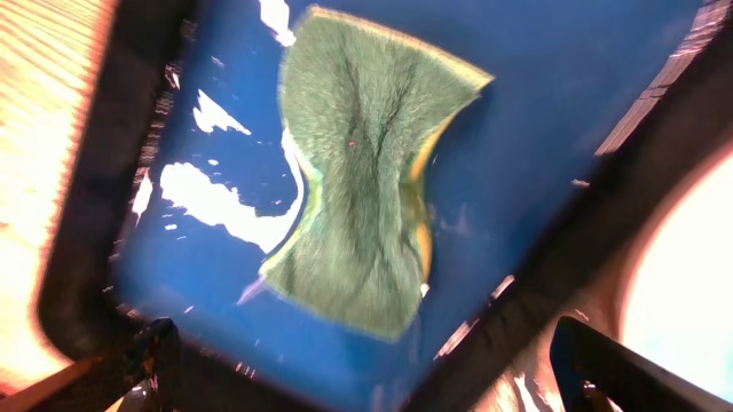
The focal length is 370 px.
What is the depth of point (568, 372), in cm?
8.7
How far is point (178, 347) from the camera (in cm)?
9.7
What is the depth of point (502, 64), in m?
0.143
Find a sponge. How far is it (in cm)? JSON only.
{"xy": [378, 89], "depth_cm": 12.5}
